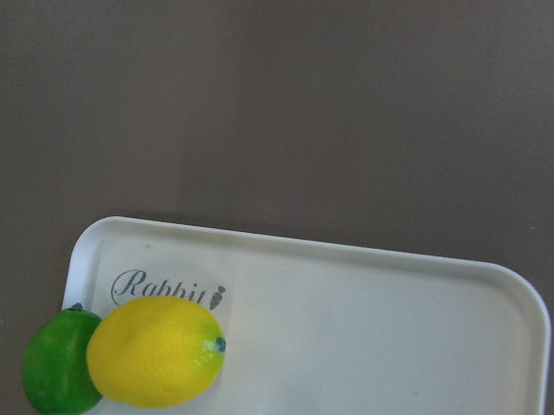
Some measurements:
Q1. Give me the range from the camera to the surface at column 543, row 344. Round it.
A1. 25 centimeters

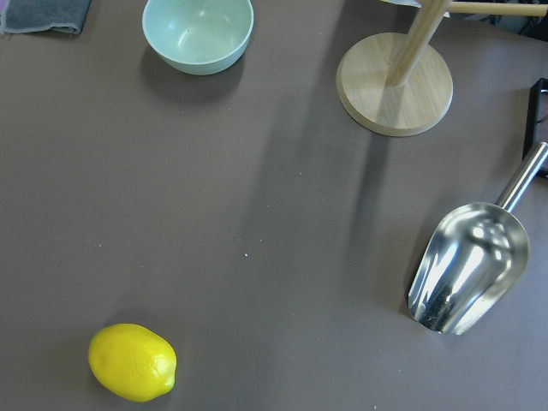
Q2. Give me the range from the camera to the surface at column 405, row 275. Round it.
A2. 45 centimeters

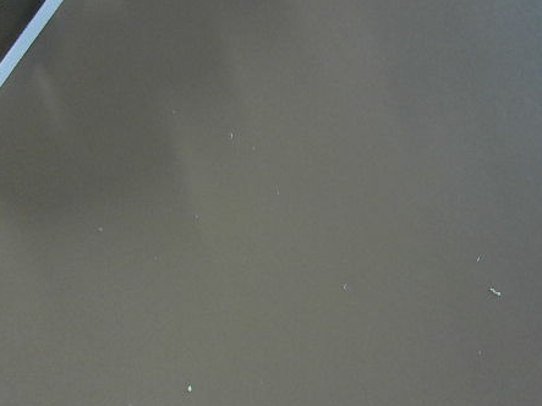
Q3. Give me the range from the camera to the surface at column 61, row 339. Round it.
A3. 37 centimeters

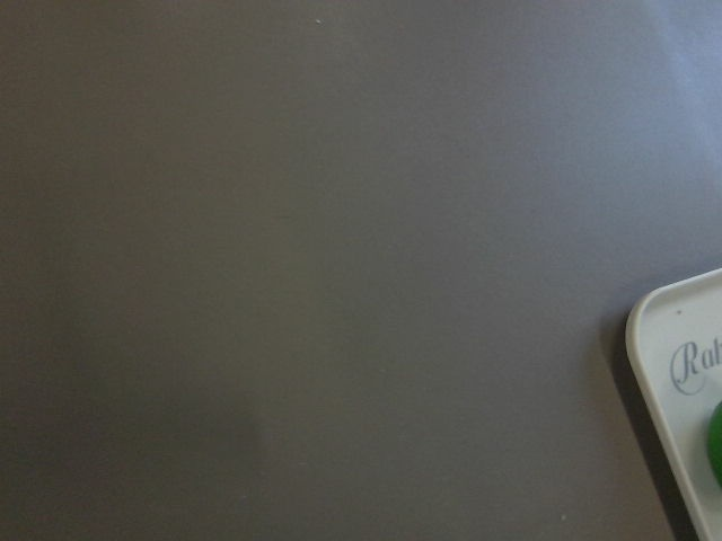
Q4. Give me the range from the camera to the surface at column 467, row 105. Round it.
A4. 30 centimeters

